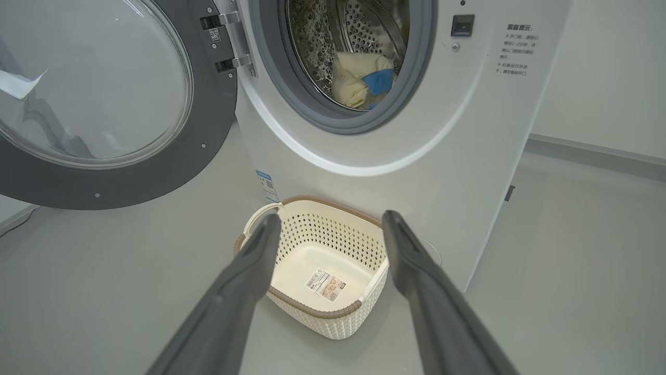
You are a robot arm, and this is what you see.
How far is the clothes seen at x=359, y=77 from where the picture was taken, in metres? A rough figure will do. It's 0.53 metres away.
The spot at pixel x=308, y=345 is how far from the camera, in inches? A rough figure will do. The camera is 18 inches from the spot at pixel x=308, y=345.
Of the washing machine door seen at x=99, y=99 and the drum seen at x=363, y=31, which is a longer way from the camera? The drum sits farther back.
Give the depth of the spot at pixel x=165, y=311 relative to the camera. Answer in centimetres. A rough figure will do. Roughly 55 centimetres.
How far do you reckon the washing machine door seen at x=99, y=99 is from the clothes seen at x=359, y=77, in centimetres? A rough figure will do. About 45 centimetres.
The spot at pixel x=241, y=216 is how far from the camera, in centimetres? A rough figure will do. Roughly 78 centimetres.
